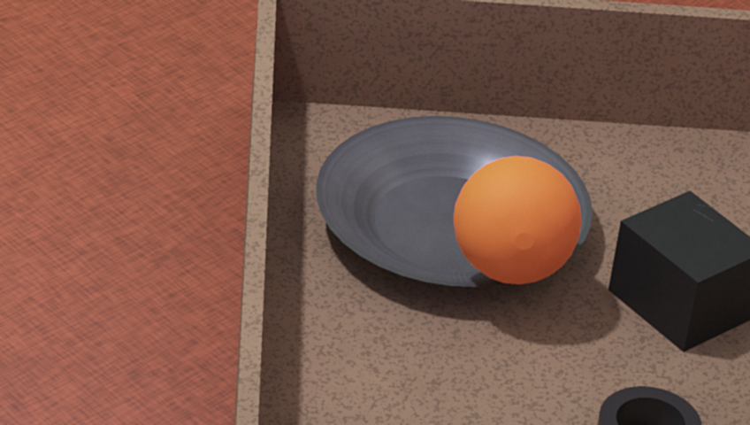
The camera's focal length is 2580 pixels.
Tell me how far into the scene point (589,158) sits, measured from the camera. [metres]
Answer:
1.37
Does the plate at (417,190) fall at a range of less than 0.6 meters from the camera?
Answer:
No.
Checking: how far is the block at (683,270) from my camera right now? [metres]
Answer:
1.23
